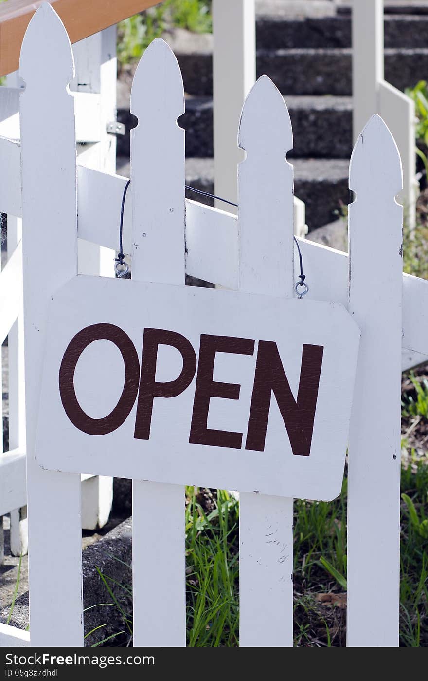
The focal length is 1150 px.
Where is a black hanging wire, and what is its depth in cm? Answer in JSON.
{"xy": [121, 263], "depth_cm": 150.1}
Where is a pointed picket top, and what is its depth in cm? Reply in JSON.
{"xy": [157, 167], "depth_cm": 146.4}
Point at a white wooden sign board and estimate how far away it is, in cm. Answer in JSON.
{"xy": [197, 387], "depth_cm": 146.1}
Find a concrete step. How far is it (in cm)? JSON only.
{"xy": [305, 116], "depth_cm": 324.0}
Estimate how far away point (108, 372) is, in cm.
148.5
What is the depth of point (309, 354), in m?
1.432
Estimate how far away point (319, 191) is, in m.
2.877
